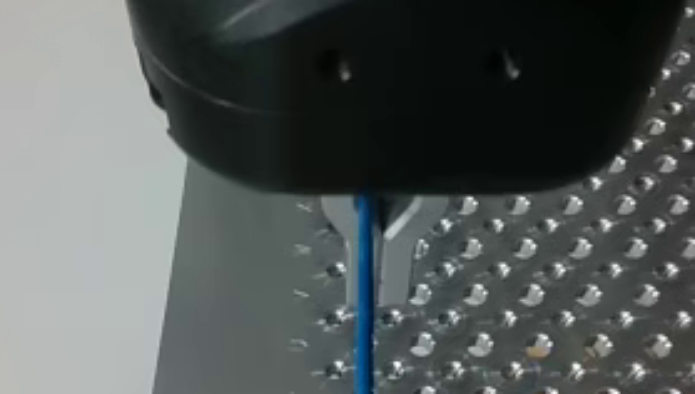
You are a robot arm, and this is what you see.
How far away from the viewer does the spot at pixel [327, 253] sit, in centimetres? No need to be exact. 28cm
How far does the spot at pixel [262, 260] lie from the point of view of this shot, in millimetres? 283mm
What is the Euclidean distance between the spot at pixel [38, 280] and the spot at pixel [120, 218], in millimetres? 40mm
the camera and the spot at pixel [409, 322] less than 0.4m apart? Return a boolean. True
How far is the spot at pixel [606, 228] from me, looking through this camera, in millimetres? 291mm
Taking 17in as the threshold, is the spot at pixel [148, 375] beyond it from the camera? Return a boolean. False
